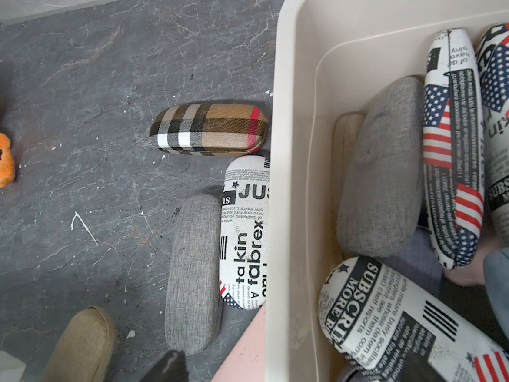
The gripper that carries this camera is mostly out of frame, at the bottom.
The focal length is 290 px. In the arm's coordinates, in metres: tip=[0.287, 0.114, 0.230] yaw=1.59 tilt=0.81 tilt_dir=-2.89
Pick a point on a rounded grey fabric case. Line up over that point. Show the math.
Rounded grey fabric case: at (195, 304)
Going straight down, the gripper lands at: (331, 339)
Offset right in the picture ≈ -0.157 m
Offset up in the picture ≈ 0.017 m
Picture right, in the arm's axes = (cos(yaw), sin(yaw)) = (cos(1.59), sin(1.59)) = (-0.019, 1.000)
Picture up, in the arm's axes = (-sin(yaw), cos(yaw)) = (-1.000, -0.019)
Move = offset right × picture right + offset up × picture up = -0.157 × (-0.019, 1.000) + 0.017 × (-1.000, -0.019) = (-0.014, -0.157) m
Goal = tip + move = (0.287, 0.114) + (-0.014, -0.157) = (0.273, -0.043) m
Distance to move = √((-0.014)² + (-0.157)²) = 0.158 m
Already lined up (within 0.02 m)? 0.158 ≥ 0.02, so no
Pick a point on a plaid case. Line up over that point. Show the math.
Plaid case: at (221, 130)
Going straight down, the gripper lands at: (331, 339)
Offset right in the picture ≈ -0.140 m
Offset up in the picture ≈ 0.202 m
Picture right, in the arm's axes = (cos(yaw), sin(yaw)) = (cos(1.59), sin(1.59)) = (-0.019, 1.000)
Picture up, in the arm's axes = (-sin(yaw), cos(yaw)) = (-1.000, -0.019)
Move = offset right × picture right + offset up × picture up = -0.140 × (-0.019, 1.000) + 0.202 × (-1.000, -0.019) = (-0.199, -0.144) m
Goal = tip + move = (0.287, 0.114) + (-0.199, -0.144) = (0.088, -0.030) m
Distance to move = √((-0.199)² + (-0.144)²) = 0.246 m
Already lined up (within 0.02 m)? 0.246 ≥ 0.02, so no
